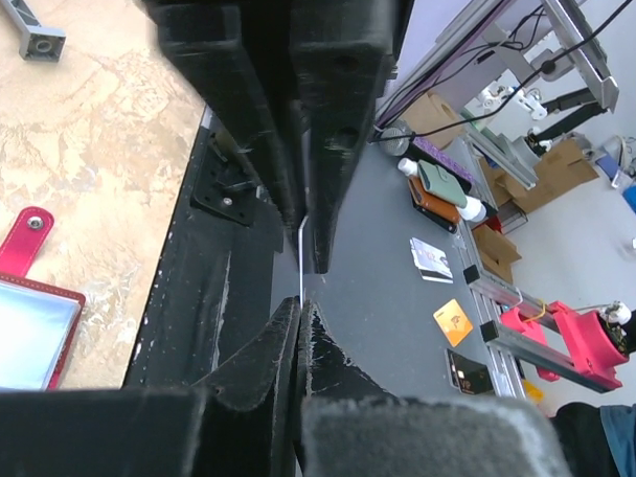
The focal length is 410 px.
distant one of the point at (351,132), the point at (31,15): The point at (31,15)
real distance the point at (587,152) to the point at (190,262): 2.832 m
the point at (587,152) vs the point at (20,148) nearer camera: The point at (20,148)
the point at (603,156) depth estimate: 2.467 m
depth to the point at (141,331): 0.316 m
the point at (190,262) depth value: 0.377 m
